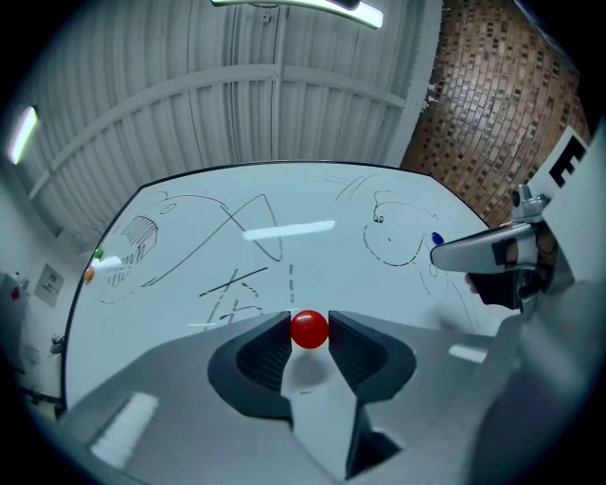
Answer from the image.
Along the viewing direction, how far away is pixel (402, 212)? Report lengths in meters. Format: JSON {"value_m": 0.268}
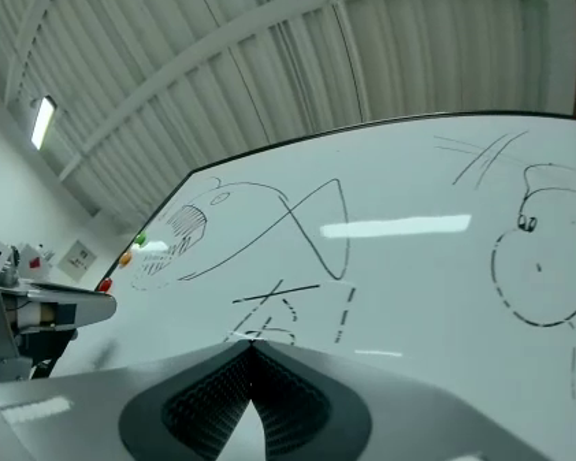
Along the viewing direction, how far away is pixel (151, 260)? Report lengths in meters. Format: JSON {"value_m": 0.280}
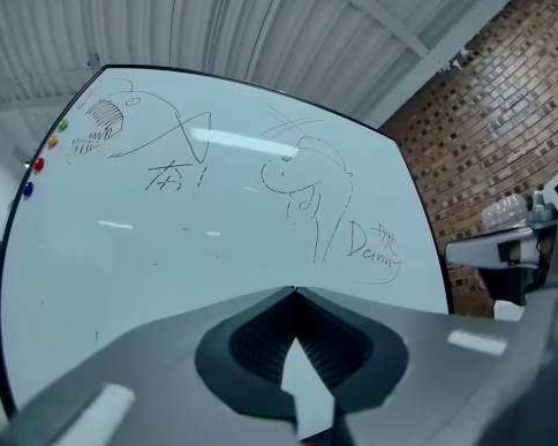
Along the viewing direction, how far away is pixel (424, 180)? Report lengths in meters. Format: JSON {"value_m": 1.068}
